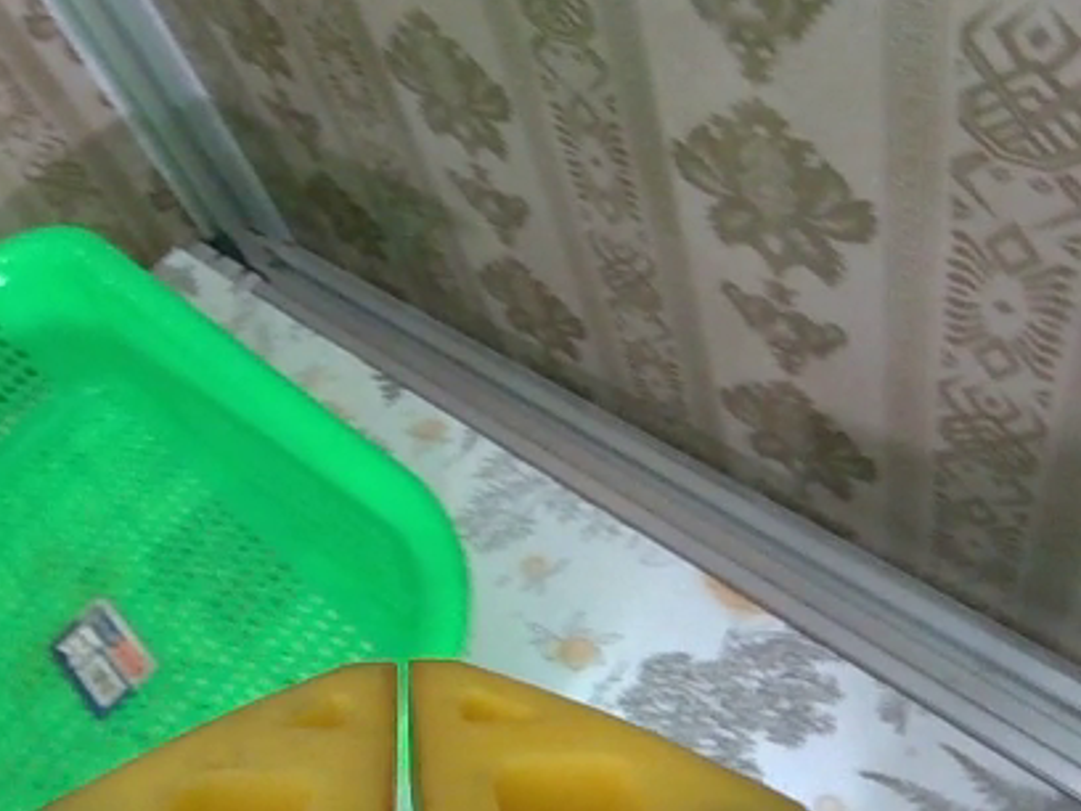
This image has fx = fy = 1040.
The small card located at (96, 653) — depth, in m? ~0.477 metres.
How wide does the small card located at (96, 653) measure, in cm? ~3.4 centimetres.
